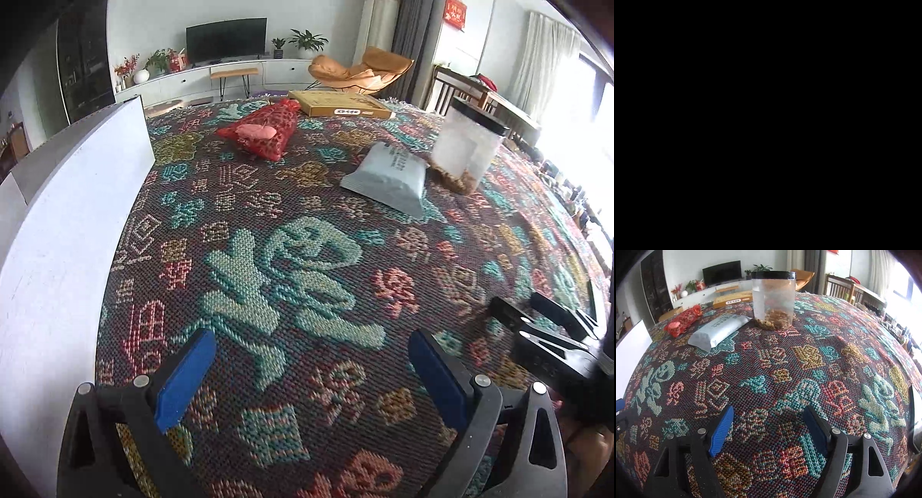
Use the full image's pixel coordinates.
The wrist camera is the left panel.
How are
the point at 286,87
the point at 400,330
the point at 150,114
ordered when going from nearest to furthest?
1. the point at 400,330
2. the point at 150,114
3. the point at 286,87

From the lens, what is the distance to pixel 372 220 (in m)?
0.209

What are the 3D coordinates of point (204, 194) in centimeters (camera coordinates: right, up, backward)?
(-10.5, 6.8, -20.8)

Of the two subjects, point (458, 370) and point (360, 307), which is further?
point (360, 307)

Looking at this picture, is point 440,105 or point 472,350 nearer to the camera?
point 472,350

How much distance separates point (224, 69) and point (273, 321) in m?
2.756

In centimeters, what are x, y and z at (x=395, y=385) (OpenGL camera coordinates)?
(5.2, -7.6, -12.6)

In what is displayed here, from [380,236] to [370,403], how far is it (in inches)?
5.29

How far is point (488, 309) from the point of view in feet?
0.532

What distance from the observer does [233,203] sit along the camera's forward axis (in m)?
0.203

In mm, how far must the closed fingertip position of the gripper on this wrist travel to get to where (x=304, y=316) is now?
19

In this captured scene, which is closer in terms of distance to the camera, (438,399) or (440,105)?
(438,399)

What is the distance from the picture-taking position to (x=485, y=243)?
0.214 metres

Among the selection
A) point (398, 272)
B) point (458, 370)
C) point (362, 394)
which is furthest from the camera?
point (398, 272)

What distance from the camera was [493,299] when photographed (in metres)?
0.163

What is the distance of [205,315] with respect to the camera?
0.459 feet

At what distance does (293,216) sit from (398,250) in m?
0.095

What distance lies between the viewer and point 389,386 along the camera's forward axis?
126mm

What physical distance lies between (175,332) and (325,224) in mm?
145

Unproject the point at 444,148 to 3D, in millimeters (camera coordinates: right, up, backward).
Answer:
(174, 148, -243)

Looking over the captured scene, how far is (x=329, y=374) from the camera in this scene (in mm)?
128

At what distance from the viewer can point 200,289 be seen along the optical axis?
0.151m

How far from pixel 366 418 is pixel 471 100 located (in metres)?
2.469

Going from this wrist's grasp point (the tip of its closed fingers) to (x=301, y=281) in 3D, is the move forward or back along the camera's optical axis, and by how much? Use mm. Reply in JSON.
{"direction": "forward", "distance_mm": 34}

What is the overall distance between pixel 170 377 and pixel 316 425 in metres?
0.084

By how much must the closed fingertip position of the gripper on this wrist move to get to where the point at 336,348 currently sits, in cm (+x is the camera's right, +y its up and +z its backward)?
(1.6, -1.8, -0.8)

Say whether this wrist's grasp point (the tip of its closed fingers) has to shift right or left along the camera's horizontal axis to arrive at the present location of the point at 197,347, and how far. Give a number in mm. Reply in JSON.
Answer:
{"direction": "left", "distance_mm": 50}
